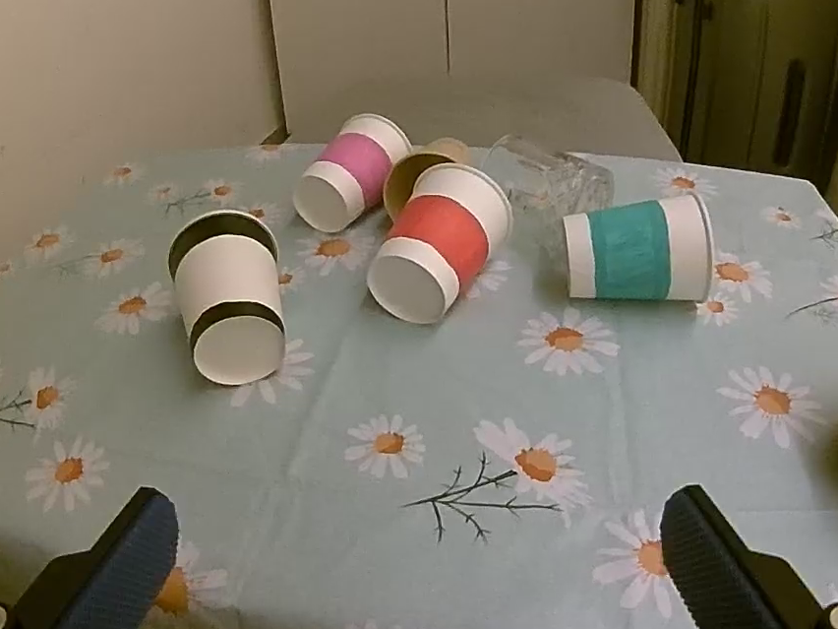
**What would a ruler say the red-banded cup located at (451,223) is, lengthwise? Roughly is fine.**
Estimated 4 in.

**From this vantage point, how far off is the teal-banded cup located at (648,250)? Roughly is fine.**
Roughly 14 in.

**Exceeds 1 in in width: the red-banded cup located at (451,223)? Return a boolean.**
True

